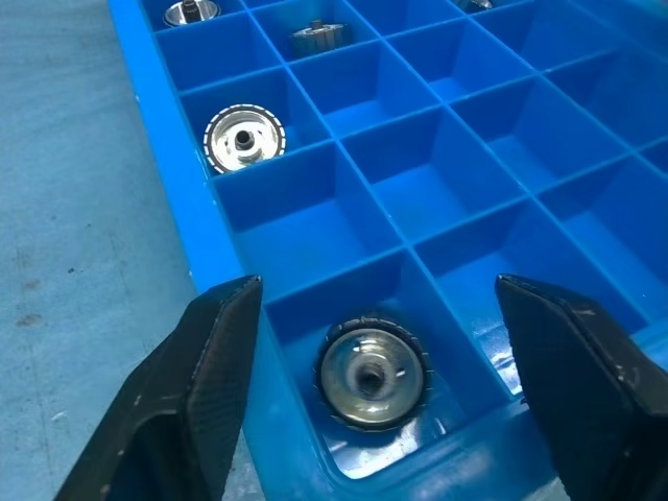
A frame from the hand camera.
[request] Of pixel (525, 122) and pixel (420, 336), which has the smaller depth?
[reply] Should be pixel (420, 336).
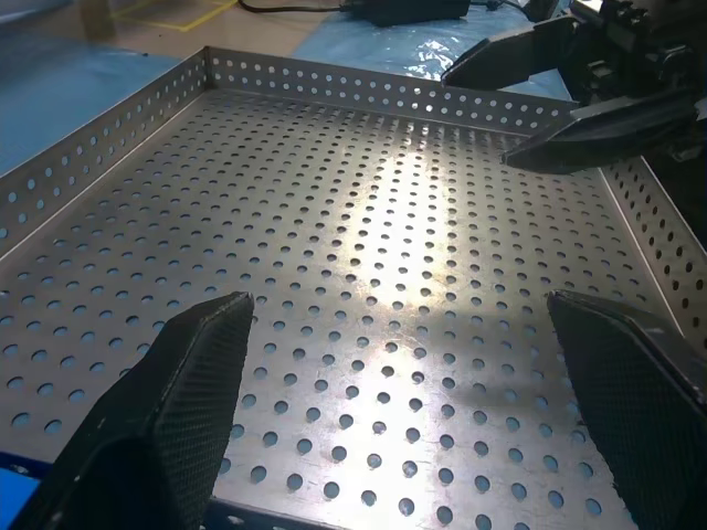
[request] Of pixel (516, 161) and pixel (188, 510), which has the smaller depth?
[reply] Should be pixel (188, 510).
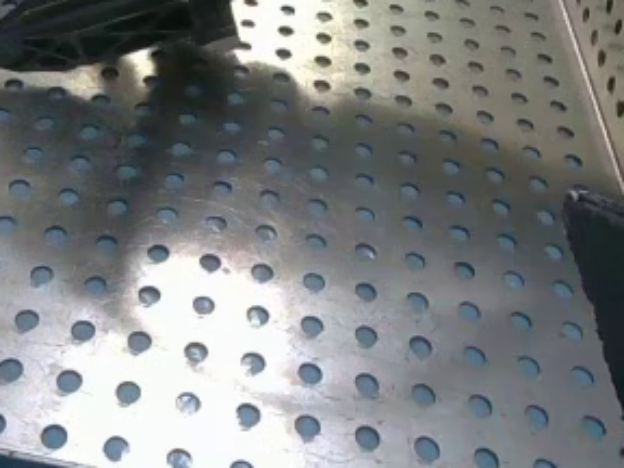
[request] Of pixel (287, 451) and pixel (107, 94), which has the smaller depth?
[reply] Should be pixel (287, 451).
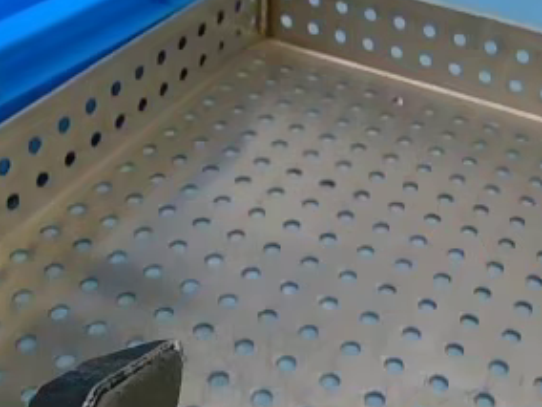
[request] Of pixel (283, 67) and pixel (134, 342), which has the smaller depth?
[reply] Should be pixel (134, 342).
